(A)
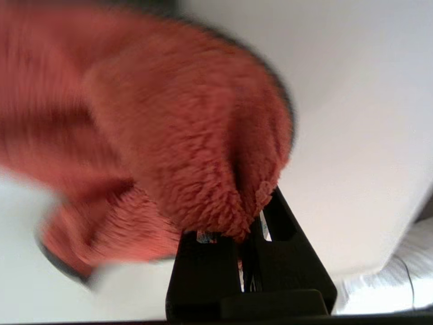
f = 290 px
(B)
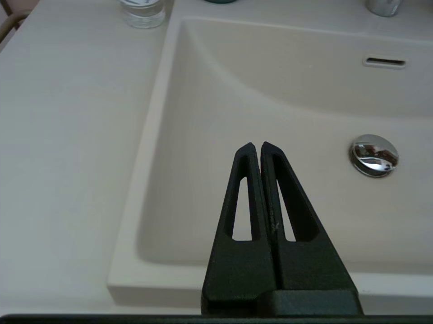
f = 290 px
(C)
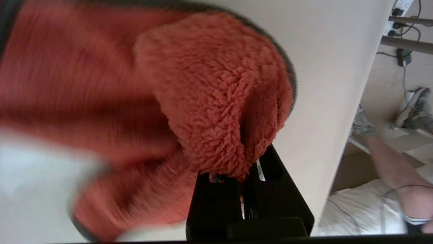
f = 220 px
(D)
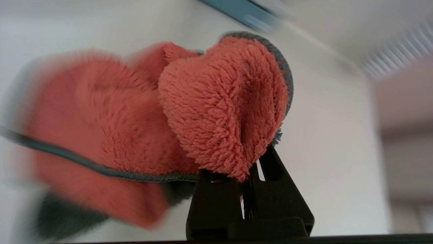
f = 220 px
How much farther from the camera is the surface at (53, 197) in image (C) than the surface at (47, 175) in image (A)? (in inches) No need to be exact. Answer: 1 inch.
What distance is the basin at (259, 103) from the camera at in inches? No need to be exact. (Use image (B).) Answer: 18 inches.
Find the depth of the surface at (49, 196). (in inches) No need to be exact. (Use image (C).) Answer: 6 inches.
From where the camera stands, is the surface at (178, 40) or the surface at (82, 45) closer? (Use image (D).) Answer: The surface at (82, 45).
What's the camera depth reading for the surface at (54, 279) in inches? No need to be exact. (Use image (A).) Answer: 8 inches.
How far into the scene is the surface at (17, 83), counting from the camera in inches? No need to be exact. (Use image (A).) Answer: 4 inches.
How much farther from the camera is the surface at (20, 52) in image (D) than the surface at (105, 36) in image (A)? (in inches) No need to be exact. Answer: 3 inches.
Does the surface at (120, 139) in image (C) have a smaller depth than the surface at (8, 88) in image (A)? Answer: No.
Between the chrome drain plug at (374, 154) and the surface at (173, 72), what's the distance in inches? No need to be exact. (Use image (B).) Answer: 12 inches.
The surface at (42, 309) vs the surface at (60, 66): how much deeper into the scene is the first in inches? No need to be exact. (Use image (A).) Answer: 4 inches.
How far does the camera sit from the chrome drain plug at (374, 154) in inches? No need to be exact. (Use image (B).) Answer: 16 inches.
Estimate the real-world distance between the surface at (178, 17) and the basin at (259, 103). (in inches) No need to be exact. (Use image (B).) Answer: 7 inches.
